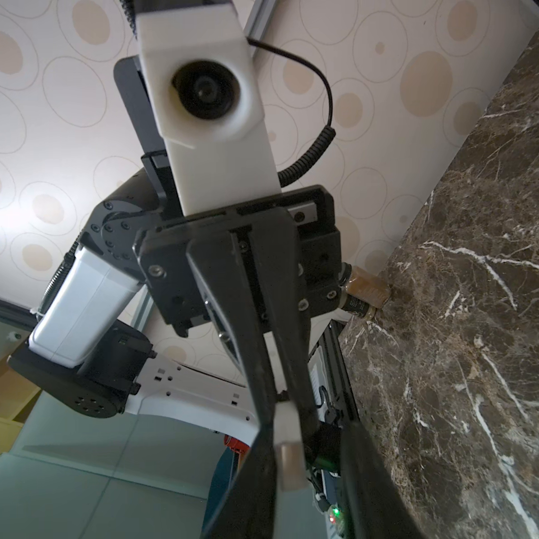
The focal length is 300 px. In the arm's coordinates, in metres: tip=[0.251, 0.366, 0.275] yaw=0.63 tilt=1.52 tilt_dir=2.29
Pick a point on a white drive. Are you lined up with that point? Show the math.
White drive: pixel (291, 448)
Going straight down, the gripper lands at: (313, 440)
Gap right in the image ≈ 0.002 m
Gap up in the image ≈ -0.006 m
Image right, in the arm's axes = (cos(yaw), sin(yaw)) = (cos(0.63), sin(0.63)) = (0.808, 0.589)
Image up, in the arm's axes = (-sin(yaw), cos(yaw)) = (-0.589, 0.808)
Move = gap right × image right + gap up × image up = 0.002 × (0.808, 0.589) + (-0.006) × (-0.589, 0.808) = (0.005, -0.004) m
Target = tip + move = (0.251, 0.366) + (0.005, -0.004) = (0.256, 0.362) m
Length of the move = √(0.005² + (-0.004)²) = 0.006 m
Lined up (within 0.02 m)? 0.006 < 0.02, so yes
